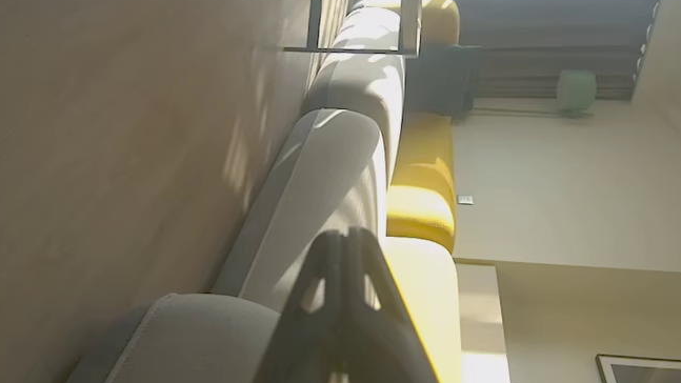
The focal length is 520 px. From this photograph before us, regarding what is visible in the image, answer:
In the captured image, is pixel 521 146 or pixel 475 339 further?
pixel 521 146

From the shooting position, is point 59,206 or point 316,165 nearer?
point 59,206

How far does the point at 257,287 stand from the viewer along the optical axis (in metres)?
1.036

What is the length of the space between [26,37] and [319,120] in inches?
39.10

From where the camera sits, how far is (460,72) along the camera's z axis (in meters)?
2.597

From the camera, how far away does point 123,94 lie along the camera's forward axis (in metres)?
0.779

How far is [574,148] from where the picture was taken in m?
2.795

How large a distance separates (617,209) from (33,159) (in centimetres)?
251.9

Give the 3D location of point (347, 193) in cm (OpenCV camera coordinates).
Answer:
(1.8, 0.1, 126.7)

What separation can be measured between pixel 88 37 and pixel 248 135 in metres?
0.584

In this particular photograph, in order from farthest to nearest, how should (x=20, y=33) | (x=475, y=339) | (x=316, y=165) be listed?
1. (x=475, y=339)
2. (x=316, y=165)
3. (x=20, y=33)

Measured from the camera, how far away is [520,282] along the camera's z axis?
2297mm

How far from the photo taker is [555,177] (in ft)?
8.594

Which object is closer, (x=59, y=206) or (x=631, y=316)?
(x=59, y=206)

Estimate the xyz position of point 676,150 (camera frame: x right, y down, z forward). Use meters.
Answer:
(1.894, -0.231, 2.806)

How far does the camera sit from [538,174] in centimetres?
264.1

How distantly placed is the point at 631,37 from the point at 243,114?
8.868 ft

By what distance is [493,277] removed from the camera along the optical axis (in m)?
2.229

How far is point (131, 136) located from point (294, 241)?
438 mm

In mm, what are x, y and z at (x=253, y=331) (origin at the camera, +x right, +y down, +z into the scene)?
(-112, 179, 667)

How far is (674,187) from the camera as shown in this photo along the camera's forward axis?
2.582 metres

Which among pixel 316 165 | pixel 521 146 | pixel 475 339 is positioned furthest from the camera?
pixel 521 146

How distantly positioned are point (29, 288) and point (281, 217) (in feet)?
2.041
